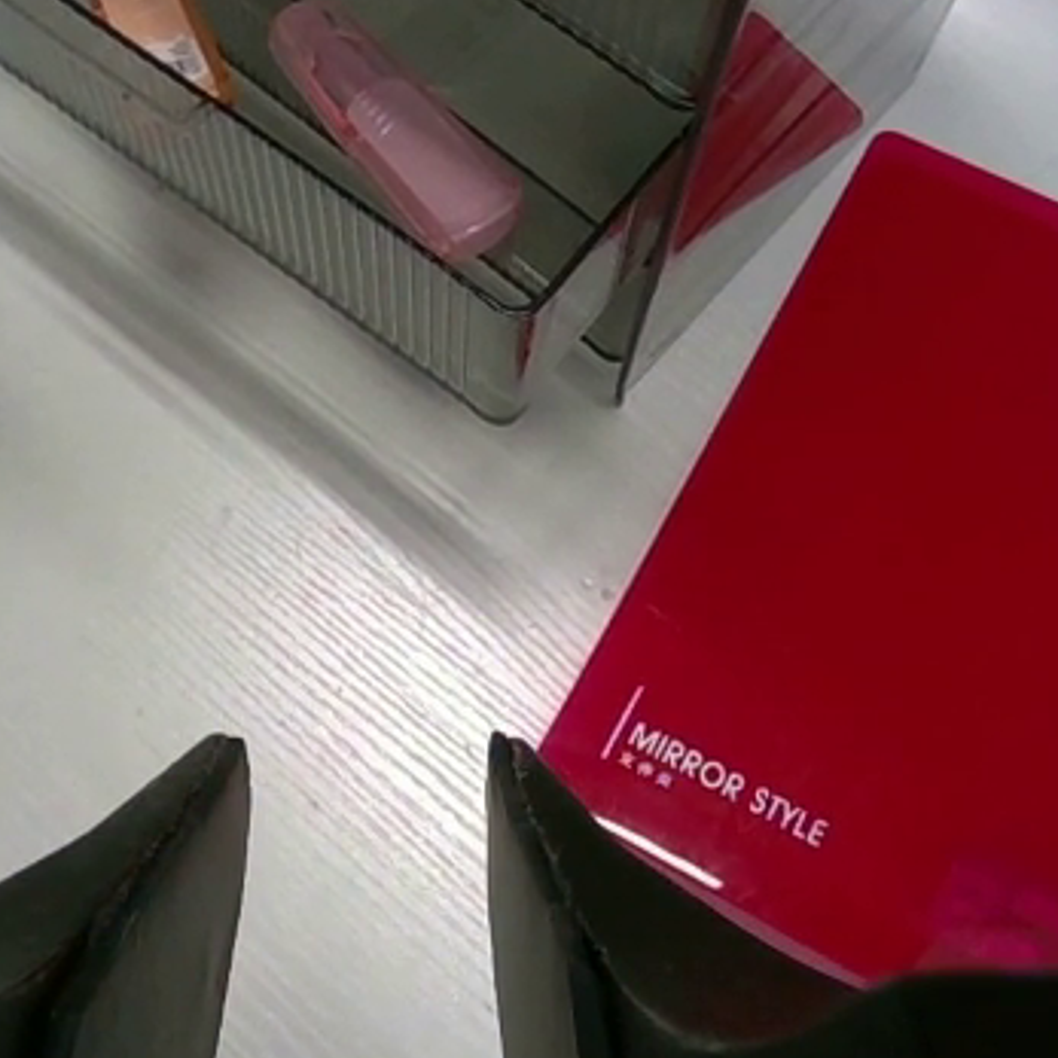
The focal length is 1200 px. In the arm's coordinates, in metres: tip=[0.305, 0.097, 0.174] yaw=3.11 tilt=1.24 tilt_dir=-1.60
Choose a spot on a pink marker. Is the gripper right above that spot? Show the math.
Pink marker: at (446, 181)
Going straight down, the gripper lands at: (391, 922)
Error right in the image ~ 0.013 m
Error up in the image ~ 0.164 m
Image right, in the arm's axes = (cos(yaw), sin(yaw)) = (cos(3.11), sin(3.11)) = (-1.000, 0.032)
Image up, in the arm's axes = (-sin(yaw), cos(yaw)) = (-0.032, -1.000)
Move = error right * image right + error up * image up = 0.013 * (-1.000, 0.032) + 0.164 * (-0.032, -1.000) = (-0.018, -0.164) m
New position = tip + move = (0.305, 0.097) + (-0.018, -0.164) = (0.287, -0.067) m
Length of the move = sqrt((-0.018)**2 + (-0.164)**2) = 0.165 m
Lined up (within 0.02 m)? 0.165 >= 0.02, so no
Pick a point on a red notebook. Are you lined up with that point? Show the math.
Red notebook: at (995, 660)
Going straight down, the gripper lands at: (391, 922)
Error right in the image ~ 0.158 m
Error up in the image ~ 0.067 m
Image right, in the arm's axes = (cos(yaw), sin(yaw)) = (cos(3.11), sin(3.11)) = (-1.000, 0.032)
Image up, in the arm's axes = (-sin(yaw), cos(yaw)) = (-0.032, -1.000)
Move = error right * image right + error up * image up = 0.158 * (-1.000, 0.032) + 0.067 * (-0.032, -1.000) = (-0.160, -0.062) m
New position = tip + move = (0.305, 0.097) + (-0.160, -0.062) = (0.145, 0.035) m
Length of the move = sqrt((-0.160)**2 + (-0.062)**2) = 0.172 m
Lined up (within 0.02 m)? 0.172 >= 0.02, so no
